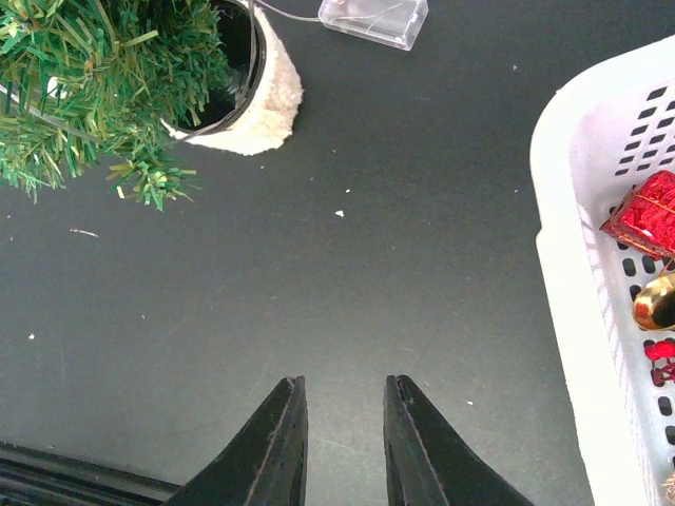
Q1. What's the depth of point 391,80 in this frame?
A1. 30 centimetres

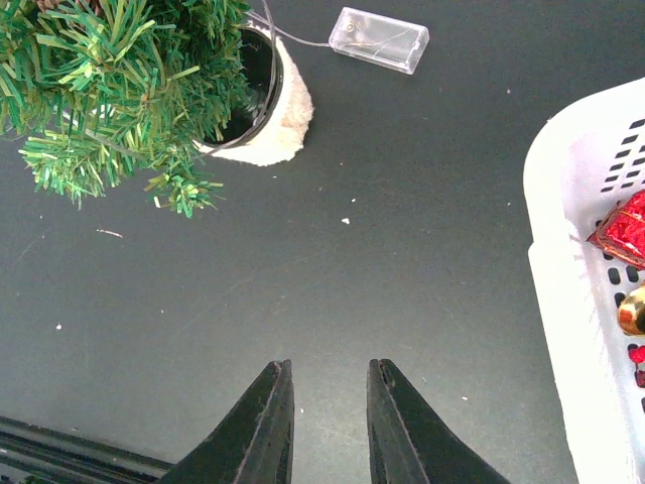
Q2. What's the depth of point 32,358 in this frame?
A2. 47 centimetres

